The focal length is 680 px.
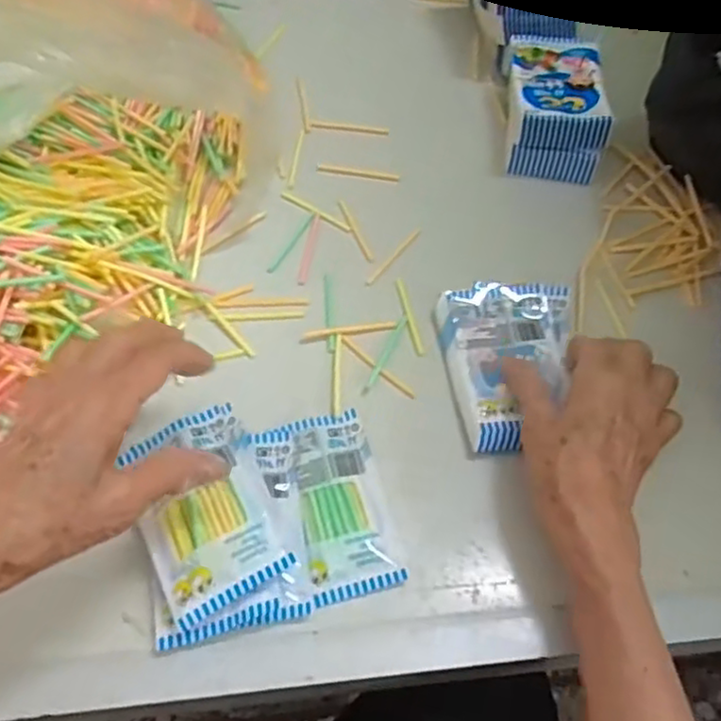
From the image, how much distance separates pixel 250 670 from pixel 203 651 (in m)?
0.03

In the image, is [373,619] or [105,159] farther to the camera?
[105,159]

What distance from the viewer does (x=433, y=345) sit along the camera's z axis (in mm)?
442

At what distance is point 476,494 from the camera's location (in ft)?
1.31

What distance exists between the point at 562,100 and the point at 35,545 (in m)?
0.46

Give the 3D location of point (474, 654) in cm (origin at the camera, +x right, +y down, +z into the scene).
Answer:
(5.8, 15.0, 34.8)

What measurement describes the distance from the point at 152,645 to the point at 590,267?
36.3cm

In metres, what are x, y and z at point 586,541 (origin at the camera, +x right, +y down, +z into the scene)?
(0.109, 0.087, 0.328)

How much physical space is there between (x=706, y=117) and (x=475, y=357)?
0.21 meters

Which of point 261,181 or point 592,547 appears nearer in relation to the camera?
point 592,547

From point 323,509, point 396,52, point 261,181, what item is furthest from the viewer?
point 396,52

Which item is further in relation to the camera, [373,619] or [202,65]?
[202,65]

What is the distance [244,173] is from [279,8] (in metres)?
0.21

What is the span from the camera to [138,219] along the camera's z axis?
0.47 metres

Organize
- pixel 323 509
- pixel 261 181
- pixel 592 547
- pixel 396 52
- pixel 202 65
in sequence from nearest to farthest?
pixel 592 547, pixel 323 509, pixel 202 65, pixel 261 181, pixel 396 52

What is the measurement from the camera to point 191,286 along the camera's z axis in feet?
1.50

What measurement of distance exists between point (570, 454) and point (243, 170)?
32.4 centimetres

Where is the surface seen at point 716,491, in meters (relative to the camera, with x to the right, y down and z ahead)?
(0.210, 0.077, 0.401)

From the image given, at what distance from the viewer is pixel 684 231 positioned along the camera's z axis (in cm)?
49.4

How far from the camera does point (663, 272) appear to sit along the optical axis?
0.48 m

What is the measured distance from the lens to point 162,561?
34.7cm

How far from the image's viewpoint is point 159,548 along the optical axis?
35.1 centimetres

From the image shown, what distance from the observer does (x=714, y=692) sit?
0.94m
